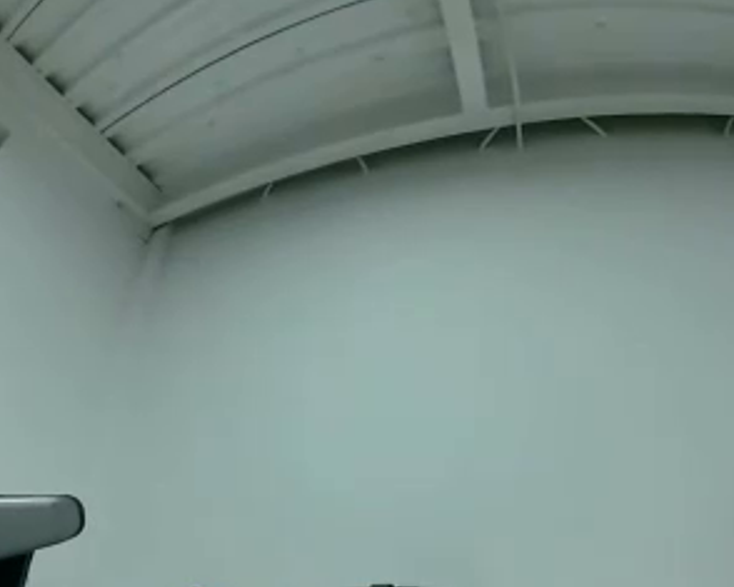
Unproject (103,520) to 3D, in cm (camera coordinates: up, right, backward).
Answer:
(-92.1, -121.9, -130.2)

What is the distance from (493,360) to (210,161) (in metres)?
1.728

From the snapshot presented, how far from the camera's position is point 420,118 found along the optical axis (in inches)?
62.65

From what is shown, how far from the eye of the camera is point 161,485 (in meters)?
1.288

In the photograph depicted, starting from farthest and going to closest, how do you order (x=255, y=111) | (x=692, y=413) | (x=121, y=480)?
(x=255, y=111)
(x=121, y=480)
(x=692, y=413)

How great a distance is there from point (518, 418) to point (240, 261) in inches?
55.20

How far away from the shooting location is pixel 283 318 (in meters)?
1.494

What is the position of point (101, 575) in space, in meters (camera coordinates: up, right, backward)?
(-1.108, -1.199, -1.142)

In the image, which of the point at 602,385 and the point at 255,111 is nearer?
the point at 602,385

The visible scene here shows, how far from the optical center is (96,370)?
1610 mm

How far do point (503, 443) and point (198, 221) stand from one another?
1.998 metres

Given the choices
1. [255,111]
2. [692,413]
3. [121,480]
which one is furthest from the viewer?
[255,111]

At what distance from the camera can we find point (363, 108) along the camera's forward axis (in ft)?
5.582

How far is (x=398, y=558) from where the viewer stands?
0.855m

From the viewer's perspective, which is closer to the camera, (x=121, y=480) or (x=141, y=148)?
(x=121, y=480)

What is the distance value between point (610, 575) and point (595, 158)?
148.5 centimetres

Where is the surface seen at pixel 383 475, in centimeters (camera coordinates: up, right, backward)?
(-52.6, 4.3, -100.8)

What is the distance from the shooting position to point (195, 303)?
5.800 ft

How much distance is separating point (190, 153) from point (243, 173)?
36.2 centimetres

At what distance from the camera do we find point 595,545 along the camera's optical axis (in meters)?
0.697

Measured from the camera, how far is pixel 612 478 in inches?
30.62

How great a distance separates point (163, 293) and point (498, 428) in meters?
1.785
